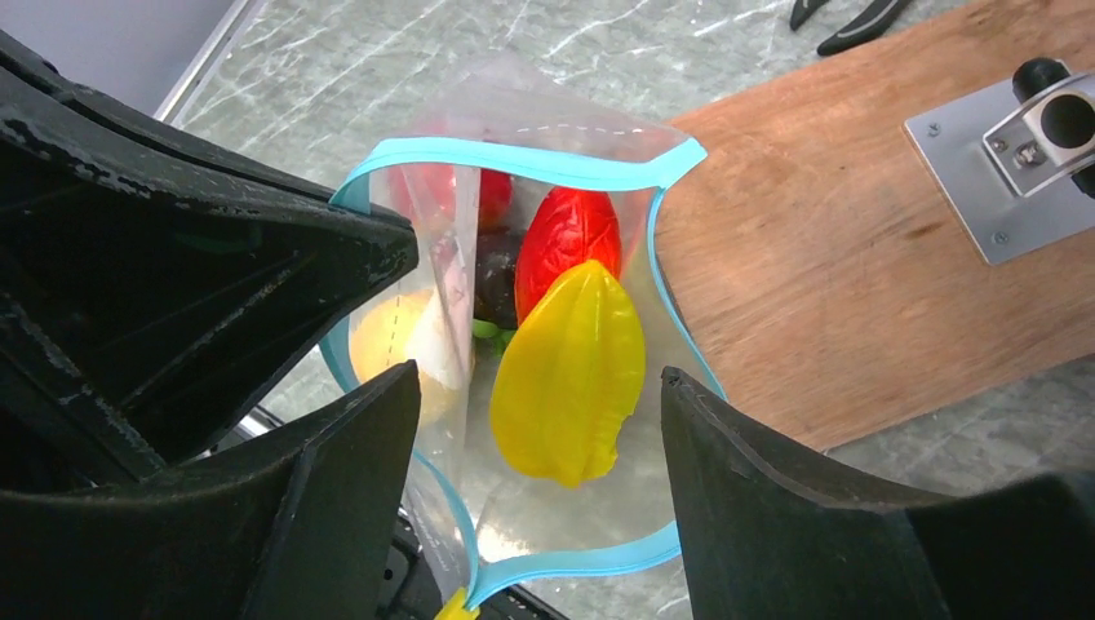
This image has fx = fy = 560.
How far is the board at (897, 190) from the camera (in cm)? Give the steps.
Physical size ~ 22.1 cm
Edge pixels: (848, 52), (972, 396)
Apparent size = sqrt((972 - 848)**2 + (396 - 52)**2) = 366 px
Distance = focal length * physical size / apparent size = 560 * 22.1 / 366 = 33.8 cm
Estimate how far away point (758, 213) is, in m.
0.340
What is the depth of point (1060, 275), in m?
0.311
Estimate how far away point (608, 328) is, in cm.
21.5
